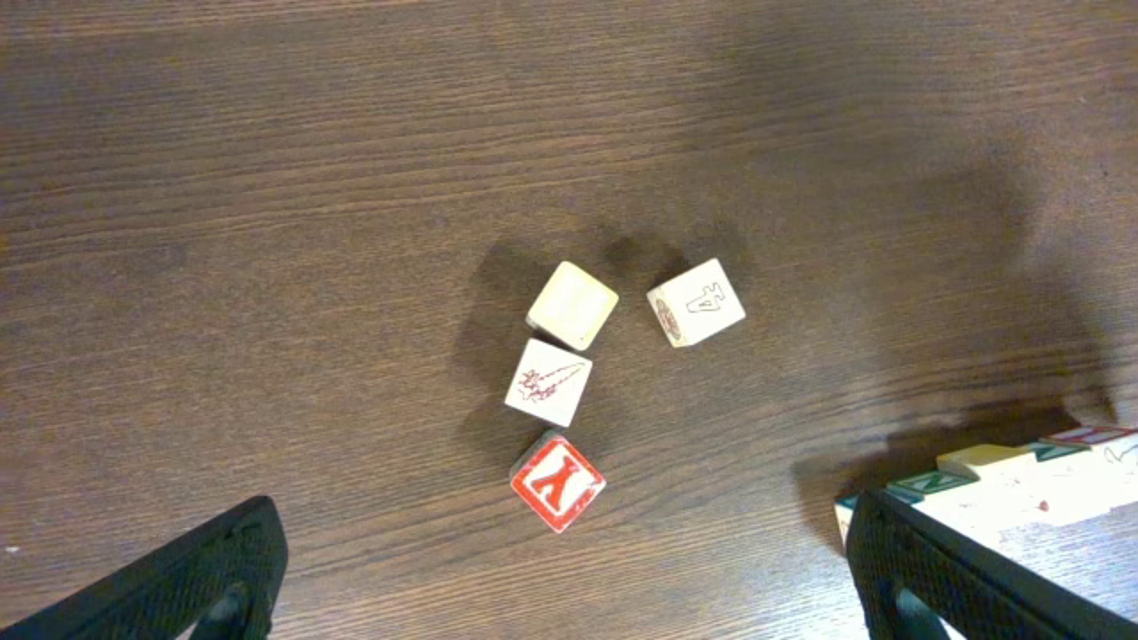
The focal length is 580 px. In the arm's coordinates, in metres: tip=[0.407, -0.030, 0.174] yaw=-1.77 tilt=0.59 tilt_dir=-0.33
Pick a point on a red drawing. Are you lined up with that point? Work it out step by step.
Red drawing: at (546, 381)
Going straight down, the gripper lands at: (535, 442)
Error right in the picture: about 0.004 m
Error up in the picture: about 0.026 m
Picture right, in the arm's axes = (cos(yaw), sin(yaw)) = (cos(-1.77), sin(-1.77)) = (-0.198, -0.980)
Picture up, in the arm's axes = (-sin(yaw), cos(yaw)) = (0.980, -0.198)
Move = error right * picture right + error up * picture up = 0.004 * (-0.198, -0.980) + 0.026 * (0.980, -0.198) = (0.025, -0.009) m
New position = tip + move = (0.407, -0.030) + (0.025, -0.009) = (0.432, -0.039) m
Length of the move = sqrt(0.025^2 + (-0.009)^2) = 0.027 m
Lined up (within 0.02 m)? 0.027 >= 0.02, so no
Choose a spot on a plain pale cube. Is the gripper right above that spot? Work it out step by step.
Plain pale cube: at (573, 304)
Going straight down, the gripper lands at: (535, 442)
Error right in the picture: about 0.015 m
Error up in the picture: about 0.060 m
Picture right, in the arm's axes = (cos(yaw), sin(yaw)) = (cos(-1.77), sin(-1.77)) = (-0.198, -0.980)
Picture up, in the arm's axes = (-sin(yaw), cos(yaw)) = (0.980, -0.198)
Move = error right * picture right + error up * picture up = 0.015 * (-0.198, -0.980) + 0.060 * (0.980, -0.198) = (0.056, -0.027) m
New position = tip + move = (0.407, -0.030) + (0.056, -0.027) = (0.463, -0.057) m
Length of the move = sqrt(0.056^2 + (-0.027)^2) = 0.062 m
Lined up (within 0.02 m)? 0.062 >= 0.02, so no
